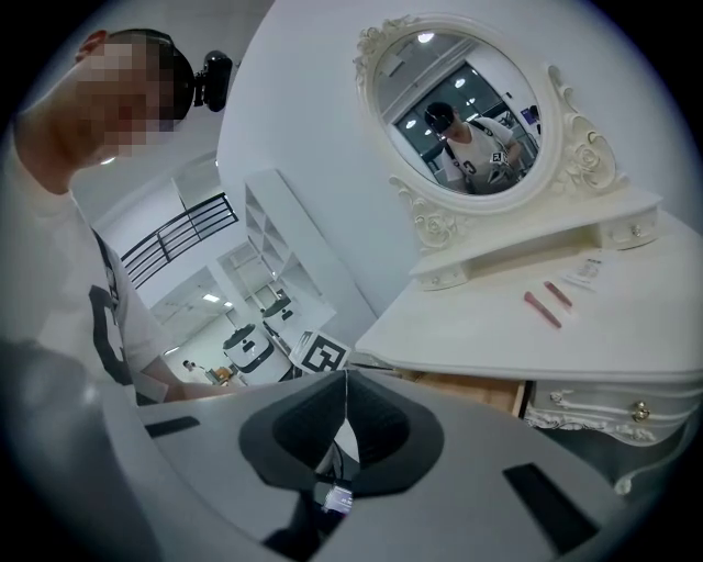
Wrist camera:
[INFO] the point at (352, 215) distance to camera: 850 millimetres
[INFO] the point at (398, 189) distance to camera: 533 millimetres
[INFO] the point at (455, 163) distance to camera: 383 millimetres
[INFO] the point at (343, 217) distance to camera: 907 millimetres
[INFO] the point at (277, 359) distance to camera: 2011 millimetres
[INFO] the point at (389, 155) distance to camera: 473 millimetres
